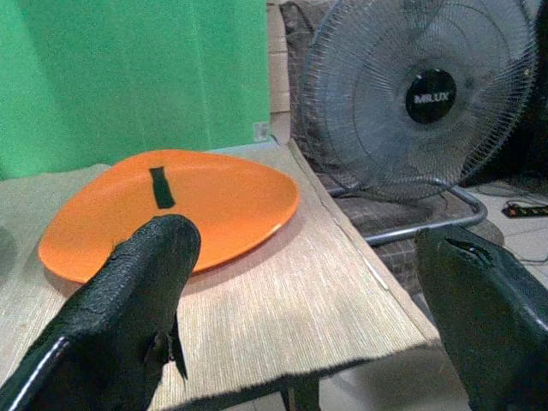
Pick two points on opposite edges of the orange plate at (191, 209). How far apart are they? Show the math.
True size ≈ 23.0 cm
Opposite edges: (51, 223), (298, 199)
Size in the image = √((298 - 51)² + (223 - 199)²) = 248 px
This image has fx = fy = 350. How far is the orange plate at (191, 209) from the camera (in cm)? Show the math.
Distance from the camera = focal length · true size / size in the image = 350 · 23.0 / 248 = 32.5 cm
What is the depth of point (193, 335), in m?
0.226
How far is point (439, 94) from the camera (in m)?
0.640
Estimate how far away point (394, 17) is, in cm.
59.1
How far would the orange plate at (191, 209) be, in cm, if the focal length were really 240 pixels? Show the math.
Distance from the camera = focal length · true size / size in the image = 240 · 23.0 / 248 = 22.3 cm
